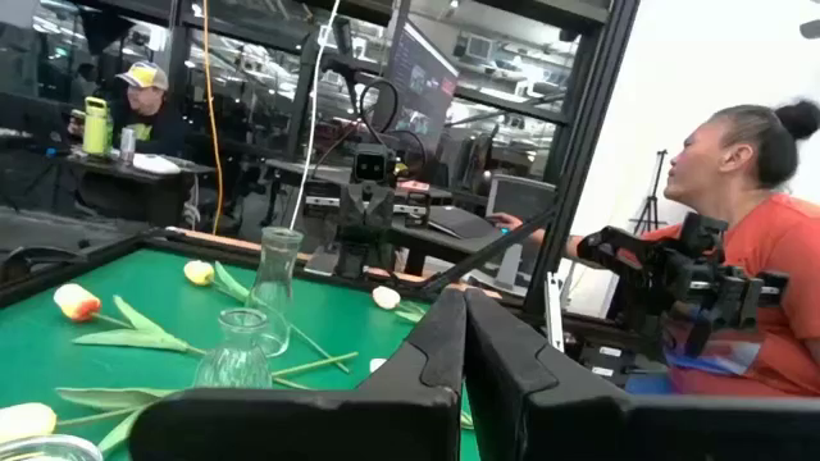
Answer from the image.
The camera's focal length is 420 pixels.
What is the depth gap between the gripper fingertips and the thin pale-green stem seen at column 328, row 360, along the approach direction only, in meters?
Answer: 0.319 meters.
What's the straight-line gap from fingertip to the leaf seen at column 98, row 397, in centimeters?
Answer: 37.7 centimeters.
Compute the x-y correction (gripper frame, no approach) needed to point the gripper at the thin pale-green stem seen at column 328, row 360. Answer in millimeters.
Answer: 114 millimeters to the left / 256 millimeters down.
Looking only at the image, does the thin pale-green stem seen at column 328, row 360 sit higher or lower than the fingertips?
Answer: Lower.
